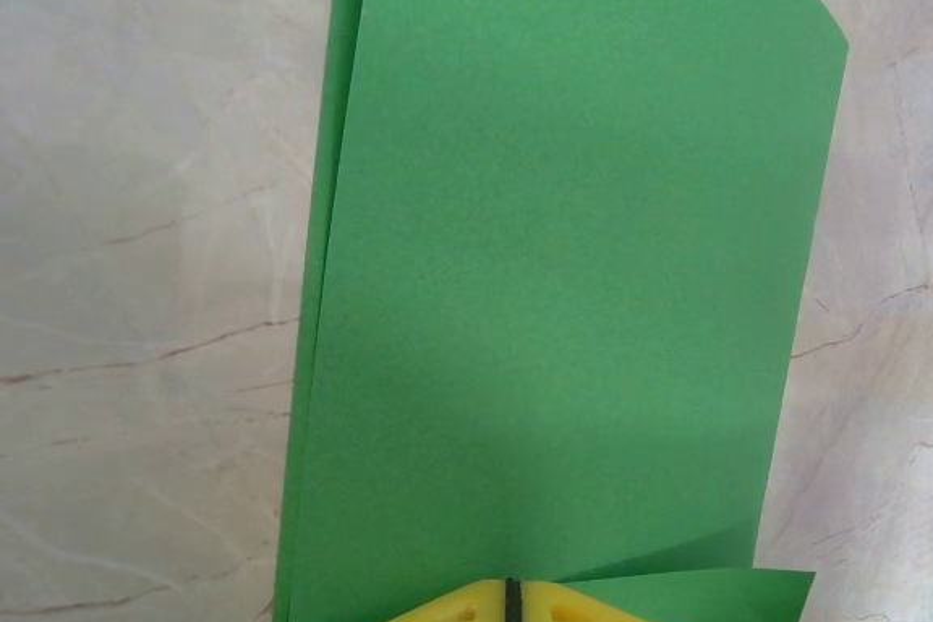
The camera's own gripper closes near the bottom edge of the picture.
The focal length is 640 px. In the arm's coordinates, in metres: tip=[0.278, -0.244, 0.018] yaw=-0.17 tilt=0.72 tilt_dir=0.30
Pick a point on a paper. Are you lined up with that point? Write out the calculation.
Paper: at (569, 281)
Spot straight below the gripper: (502, 610)
Gap right in the image ≈ 0.012 m
Gap up in the image ≈ 0.049 m
Image right, in the arm's axes = (cos(yaw), sin(yaw)) = (cos(-0.17), sin(-0.17)) = (0.986, -0.169)
Image up, in the arm's axes = (-sin(yaw), cos(yaw)) = (0.169, 0.986)
Move = gap right × image right + gap up × image up = 0.012 × (0.986, -0.169) + 0.049 × (0.169, 0.986) = (0.020, 0.046) m
Target = tip + move = (0.278, -0.244) + (0.020, 0.046) = (0.298, -0.198) m
Distance to move = √(0.020² + 0.046²) = 0.050 m
Lined up (within 0.02 m)? 0.050 ≥ 0.02, so no
